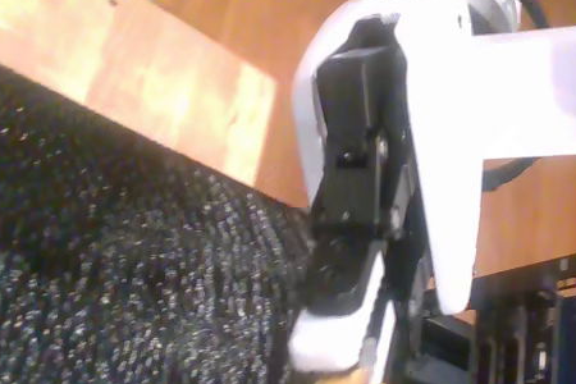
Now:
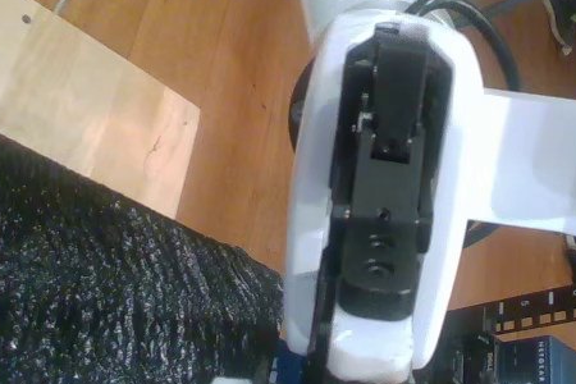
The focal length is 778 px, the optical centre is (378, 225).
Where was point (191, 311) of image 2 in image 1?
[265, 270]
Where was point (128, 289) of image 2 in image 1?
[207, 250]
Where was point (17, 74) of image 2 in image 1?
[105, 55]
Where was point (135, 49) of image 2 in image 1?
[223, 28]
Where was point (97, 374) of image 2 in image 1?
[181, 327]
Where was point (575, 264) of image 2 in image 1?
out of view
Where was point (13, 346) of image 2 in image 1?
[105, 301]
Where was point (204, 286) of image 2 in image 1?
[277, 247]
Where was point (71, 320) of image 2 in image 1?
[156, 278]
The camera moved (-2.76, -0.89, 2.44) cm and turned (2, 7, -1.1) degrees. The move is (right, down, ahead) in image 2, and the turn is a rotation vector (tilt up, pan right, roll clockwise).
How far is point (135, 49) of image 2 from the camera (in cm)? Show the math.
In image 1: (223, 28)
Lens distortion: small
With the camera's turn undone = (223, 28) rotated by (-2, -7, 1.1) degrees = (127, 47)
Disparity in x = 127 − 135 = -8 px, too small to triangulate
Estimated depth ≈ 183.5 cm
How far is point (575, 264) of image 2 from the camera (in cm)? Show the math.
In image 1: out of view, so can't triangulate
Estimated depth ≈ 348.3 cm
